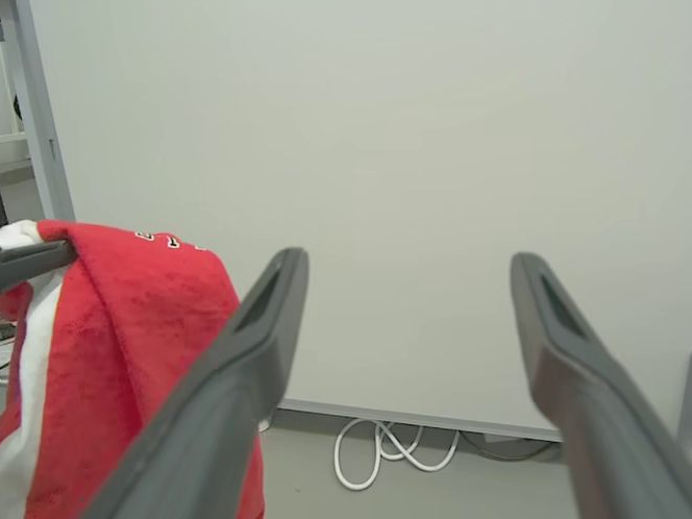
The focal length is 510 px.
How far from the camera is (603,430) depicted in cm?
6.7

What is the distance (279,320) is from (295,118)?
2.111 ft

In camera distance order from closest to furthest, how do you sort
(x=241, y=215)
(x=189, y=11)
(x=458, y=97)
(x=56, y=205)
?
(x=458, y=97) → (x=189, y=11) → (x=241, y=215) → (x=56, y=205)

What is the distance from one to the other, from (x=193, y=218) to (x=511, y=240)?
0.477 meters

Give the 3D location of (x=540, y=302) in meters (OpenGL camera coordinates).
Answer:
(0.035, -0.008, -0.090)

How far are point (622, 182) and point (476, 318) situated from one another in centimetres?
26.9

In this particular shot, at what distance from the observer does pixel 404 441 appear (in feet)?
2.868

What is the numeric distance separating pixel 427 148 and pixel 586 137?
0.197 metres

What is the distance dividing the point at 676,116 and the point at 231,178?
1.944ft

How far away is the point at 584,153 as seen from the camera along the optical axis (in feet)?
1.934

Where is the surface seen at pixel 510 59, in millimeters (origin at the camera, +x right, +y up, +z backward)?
(193, 238, -580)

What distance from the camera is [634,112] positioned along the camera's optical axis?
21.78 inches

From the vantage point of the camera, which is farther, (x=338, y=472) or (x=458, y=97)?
(x=338, y=472)

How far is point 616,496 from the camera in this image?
0.060 meters

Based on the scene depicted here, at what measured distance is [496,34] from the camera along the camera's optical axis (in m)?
0.575

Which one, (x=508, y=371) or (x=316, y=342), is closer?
(x=508, y=371)

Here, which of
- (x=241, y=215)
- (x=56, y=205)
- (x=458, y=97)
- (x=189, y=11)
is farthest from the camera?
(x=56, y=205)

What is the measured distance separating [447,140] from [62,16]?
1.903ft

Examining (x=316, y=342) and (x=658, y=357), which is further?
(x=316, y=342)

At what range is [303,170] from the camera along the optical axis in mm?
723

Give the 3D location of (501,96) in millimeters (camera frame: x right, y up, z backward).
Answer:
(188, 199, -598)

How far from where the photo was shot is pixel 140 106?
2.534ft

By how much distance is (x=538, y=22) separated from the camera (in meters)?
0.555
